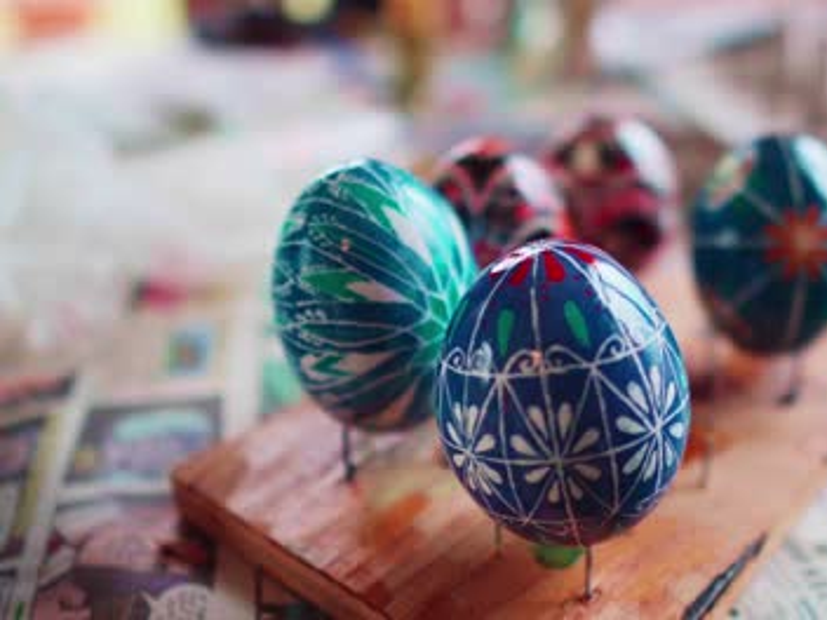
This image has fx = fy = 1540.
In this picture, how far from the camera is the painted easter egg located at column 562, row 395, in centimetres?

~29.9 centimetres

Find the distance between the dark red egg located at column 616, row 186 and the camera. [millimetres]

~400 millimetres

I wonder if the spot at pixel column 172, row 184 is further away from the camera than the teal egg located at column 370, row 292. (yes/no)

yes

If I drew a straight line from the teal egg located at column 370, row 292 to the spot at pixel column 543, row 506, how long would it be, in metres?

~0.061 metres

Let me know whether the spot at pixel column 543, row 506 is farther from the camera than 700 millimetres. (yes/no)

no

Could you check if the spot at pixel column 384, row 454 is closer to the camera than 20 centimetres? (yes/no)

no

